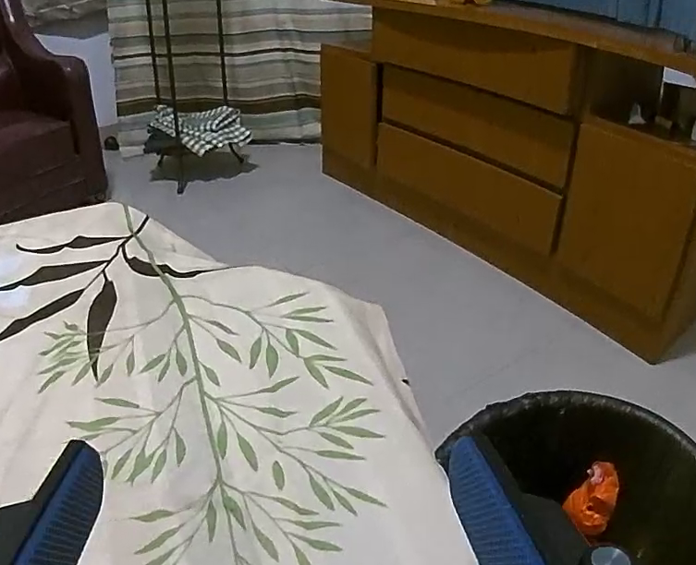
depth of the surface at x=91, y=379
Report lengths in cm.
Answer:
~29.1cm
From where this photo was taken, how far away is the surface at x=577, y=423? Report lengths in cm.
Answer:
~44.2cm
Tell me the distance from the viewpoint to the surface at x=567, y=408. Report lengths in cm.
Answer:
~44.1cm
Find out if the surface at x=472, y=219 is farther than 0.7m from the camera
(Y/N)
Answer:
Y
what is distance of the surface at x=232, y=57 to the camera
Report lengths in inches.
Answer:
~82.6in
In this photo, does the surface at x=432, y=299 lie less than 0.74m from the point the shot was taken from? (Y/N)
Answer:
N
